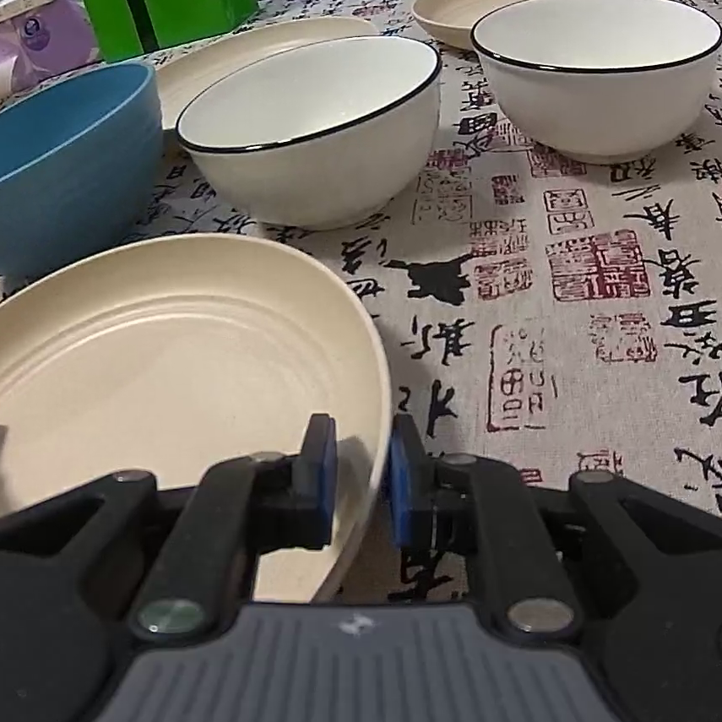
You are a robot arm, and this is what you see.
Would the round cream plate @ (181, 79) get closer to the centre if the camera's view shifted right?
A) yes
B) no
B) no

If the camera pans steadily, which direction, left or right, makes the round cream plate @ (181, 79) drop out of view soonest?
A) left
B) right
B) right

